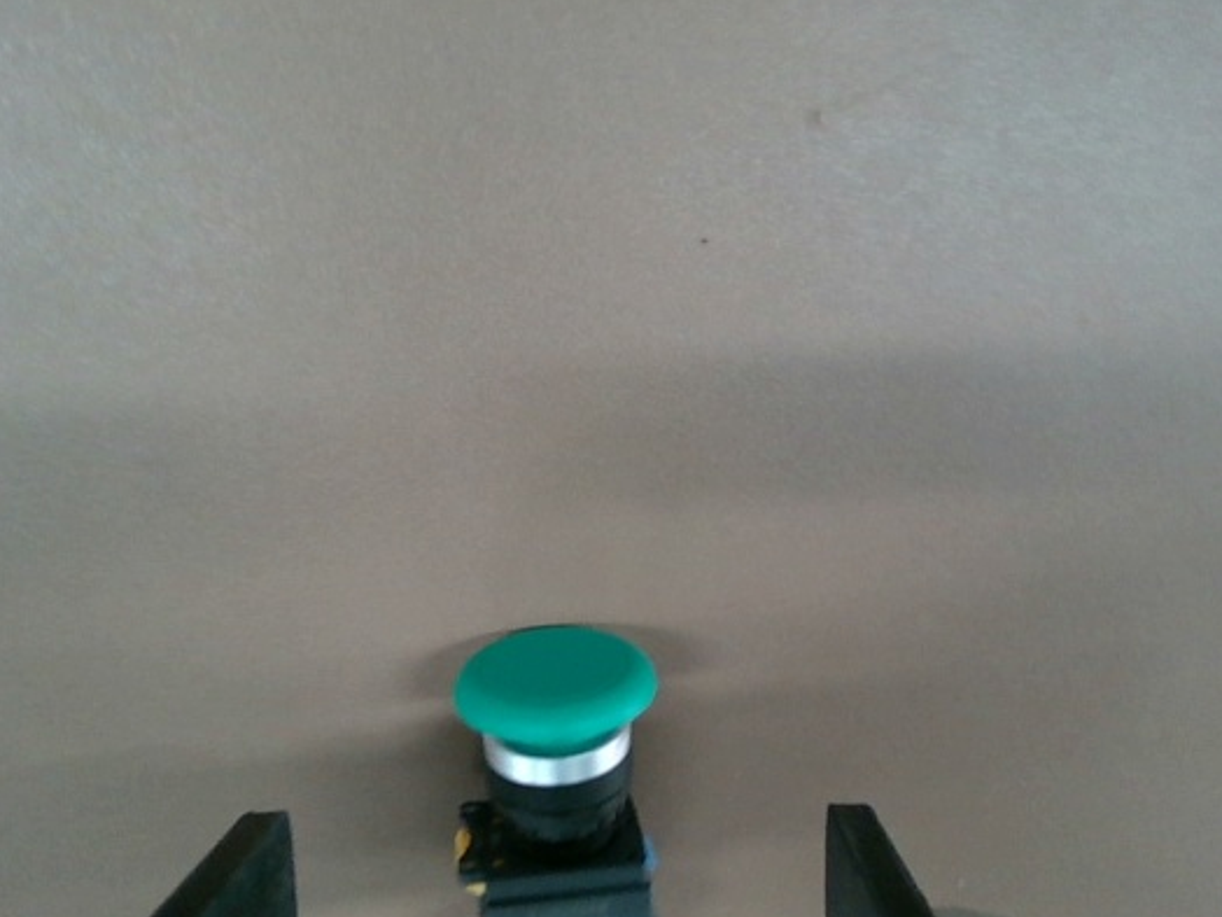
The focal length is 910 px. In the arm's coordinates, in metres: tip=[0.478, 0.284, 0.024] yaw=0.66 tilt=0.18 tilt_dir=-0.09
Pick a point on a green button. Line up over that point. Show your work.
Green button: pixel (553, 719)
Going straight down, the gripper lands at: (563, 806)
Offset right in the picture ~ -0.002 m
Offset up in the picture ~ 0.020 m
Picture right, in the arm's axes = (cos(yaw), sin(yaw)) = (cos(0.66), sin(0.66)) = (0.790, 0.613)
Picture up, in the arm's axes = (-sin(yaw), cos(yaw)) = (-0.613, 0.790)
Move = offset right * picture right + offset up * picture up = -0.002 * (0.790, 0.613) + 0.020 * (-0.613, 0.790) = (-0.014, 0.015) m
New position = tip + move = (0.478, 0.284) + (-0.014, 0.015) = (0.464, 0.299) m
Length of the move = sqrt((-0.014)**2 + 0.015**2) = 0.021 m
Already lined up (within 0.02 m)? 0.021 >= 0.02, so no
